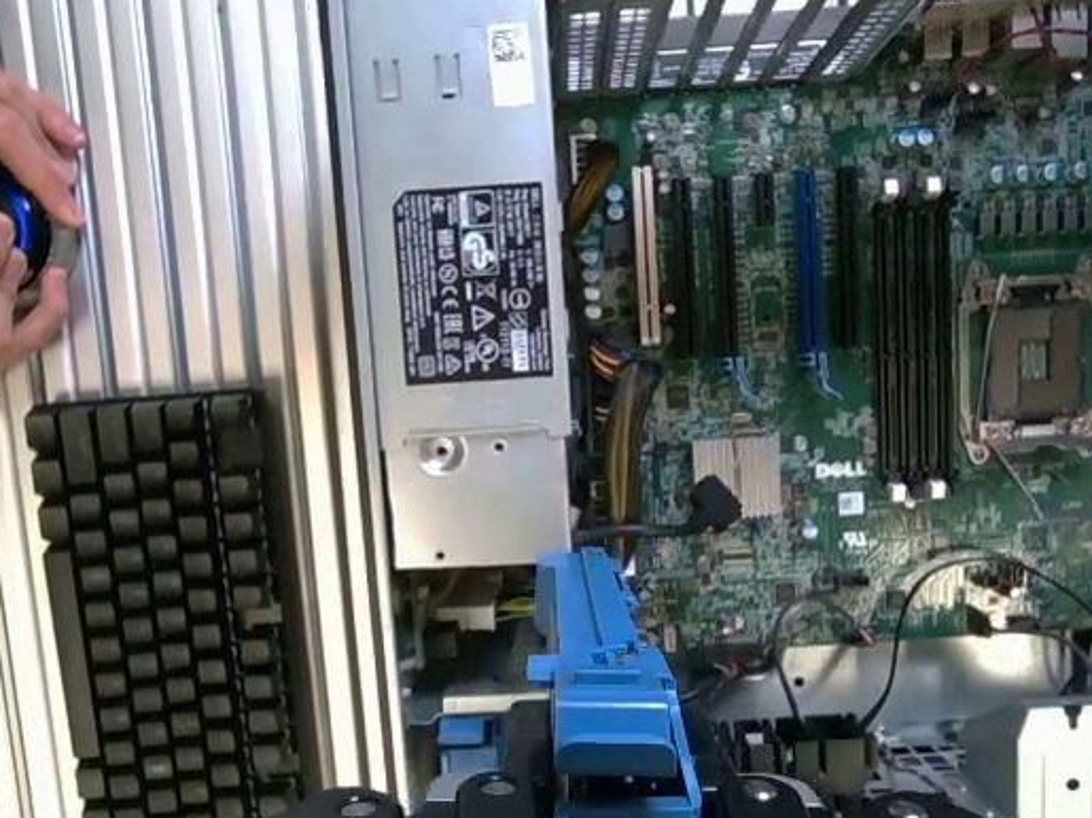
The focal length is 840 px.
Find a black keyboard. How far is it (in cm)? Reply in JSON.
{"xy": [160, 558], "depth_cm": 43.4}
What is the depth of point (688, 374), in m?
0.432
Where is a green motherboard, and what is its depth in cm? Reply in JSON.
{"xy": [1033, 151], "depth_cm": 41.5}
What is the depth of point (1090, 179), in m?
0.416
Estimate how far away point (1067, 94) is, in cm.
41.2
